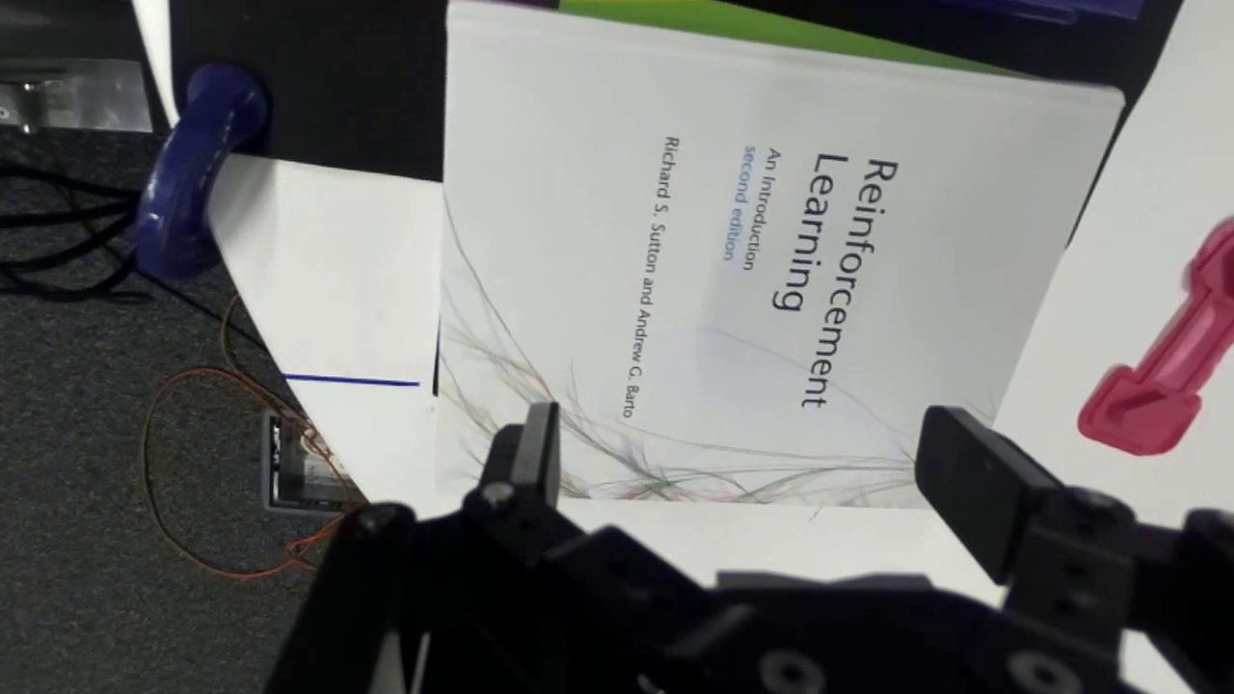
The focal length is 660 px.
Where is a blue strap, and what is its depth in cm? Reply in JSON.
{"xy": [183, 194], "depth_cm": 26.1}
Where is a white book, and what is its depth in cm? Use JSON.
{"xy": [753, 279], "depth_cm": 24.6}
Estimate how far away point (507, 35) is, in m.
0.204
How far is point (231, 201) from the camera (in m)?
0.294
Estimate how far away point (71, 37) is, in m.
0.370
